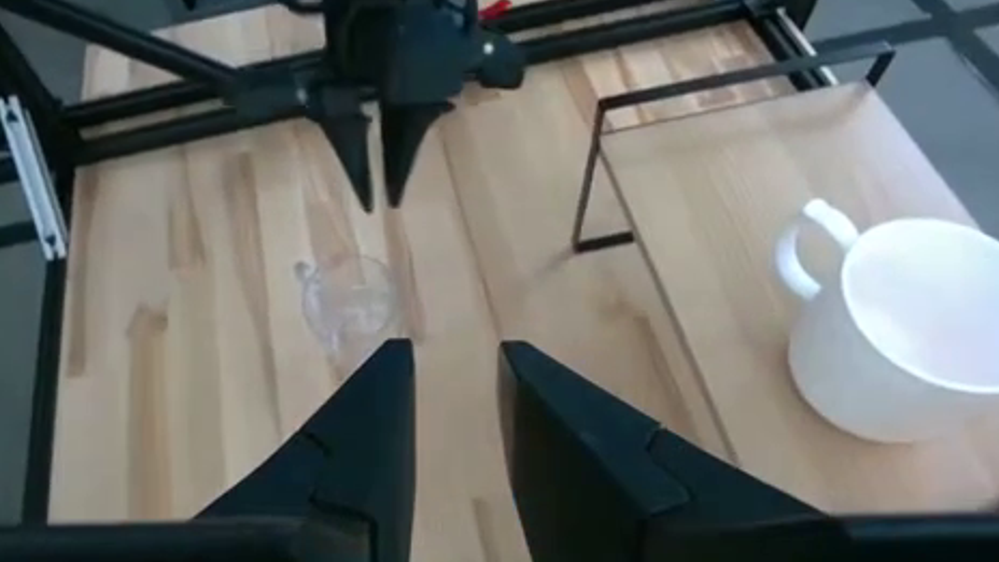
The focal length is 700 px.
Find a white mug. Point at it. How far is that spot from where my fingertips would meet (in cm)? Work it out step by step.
Where the fingertips would meet: pixel (474, 373), depth ≈ 10.9 cm
White mug: pixel (916, 326), depth ≈ 30.4 cm
Forward = object depth − fingertip depth = 30.4 − 10.9 = 19.5 cm
Right of the fingertips ≈ 21.3 cm
Down from the fingertips ≈ 1.3 cm
Total distance = √(forward² + right² + down²) = √(19.5² + 21.3² + 1.3²) = 28.9 cm
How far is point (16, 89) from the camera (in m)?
0.630
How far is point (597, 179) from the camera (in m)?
0.647
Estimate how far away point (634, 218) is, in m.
0.449
